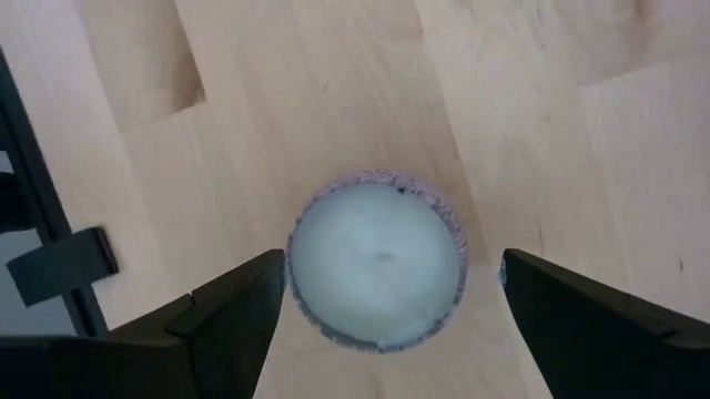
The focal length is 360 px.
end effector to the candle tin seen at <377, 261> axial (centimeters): 0.9
